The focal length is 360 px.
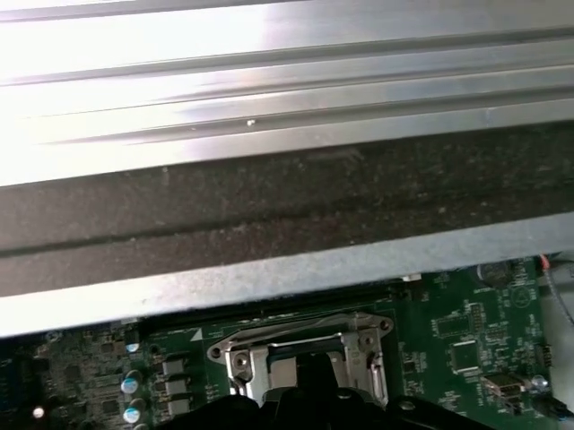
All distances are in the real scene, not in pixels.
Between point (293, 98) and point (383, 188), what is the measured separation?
0.616 ft

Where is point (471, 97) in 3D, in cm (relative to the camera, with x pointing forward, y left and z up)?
(22.6, -11.8, 7.9)

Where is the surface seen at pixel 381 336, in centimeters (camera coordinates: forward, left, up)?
(19.7, -5.3, -6.5)

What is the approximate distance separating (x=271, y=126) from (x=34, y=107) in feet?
0.457

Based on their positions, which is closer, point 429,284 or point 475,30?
point 429,284

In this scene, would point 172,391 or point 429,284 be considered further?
point 429,284

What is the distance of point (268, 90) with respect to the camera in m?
0.218

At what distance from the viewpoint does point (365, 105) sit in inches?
8.74

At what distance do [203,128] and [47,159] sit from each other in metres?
0.093

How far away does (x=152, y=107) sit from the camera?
21.2 cm

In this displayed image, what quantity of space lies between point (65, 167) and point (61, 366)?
0.112 m

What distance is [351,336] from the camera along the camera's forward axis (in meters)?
0.190

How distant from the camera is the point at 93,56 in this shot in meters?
0.208

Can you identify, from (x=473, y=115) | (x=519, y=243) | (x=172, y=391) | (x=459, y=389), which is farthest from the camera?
(x=473, y=115)

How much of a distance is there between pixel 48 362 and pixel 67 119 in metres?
0.136

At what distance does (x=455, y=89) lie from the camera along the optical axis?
0.226 meters

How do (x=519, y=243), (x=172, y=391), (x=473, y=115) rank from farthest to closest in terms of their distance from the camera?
1. (x=473, y=115)
2. (x=172, y=391)
3. (x=519, y=243)

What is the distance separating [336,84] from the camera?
0.221m

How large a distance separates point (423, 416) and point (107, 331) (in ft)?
0.528

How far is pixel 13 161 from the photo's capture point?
0.677 feet

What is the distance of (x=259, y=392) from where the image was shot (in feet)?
0.607

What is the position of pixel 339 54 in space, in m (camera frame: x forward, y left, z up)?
(0.222, -0.033, 0.104)

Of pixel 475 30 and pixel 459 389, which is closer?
pixel 459 389
